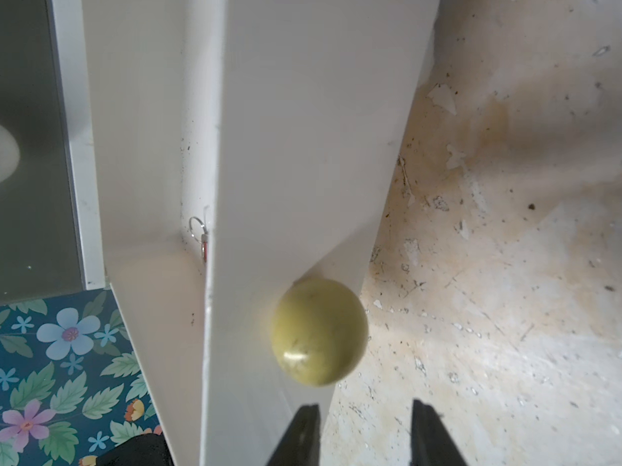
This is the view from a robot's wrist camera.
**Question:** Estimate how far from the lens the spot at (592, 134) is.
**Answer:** approximately 111 millimetres

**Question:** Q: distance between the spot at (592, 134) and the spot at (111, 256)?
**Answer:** approximately 288 millimetres

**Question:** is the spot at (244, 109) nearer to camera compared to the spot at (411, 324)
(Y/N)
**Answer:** Y

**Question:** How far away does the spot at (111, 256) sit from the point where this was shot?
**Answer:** approximately 259 millimetres

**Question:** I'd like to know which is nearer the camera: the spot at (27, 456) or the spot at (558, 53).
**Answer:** the spot at (558, 53)

